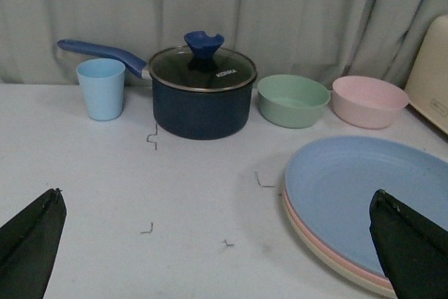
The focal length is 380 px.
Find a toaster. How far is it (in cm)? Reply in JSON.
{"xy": [441, 84], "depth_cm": 59.2}
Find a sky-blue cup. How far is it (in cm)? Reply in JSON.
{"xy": [93, 79], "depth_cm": 56.0}
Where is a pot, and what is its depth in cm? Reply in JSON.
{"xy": [180, 77], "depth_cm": 54.6}
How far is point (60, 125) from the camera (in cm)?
60.4
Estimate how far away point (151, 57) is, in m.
0.614
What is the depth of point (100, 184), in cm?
48.4
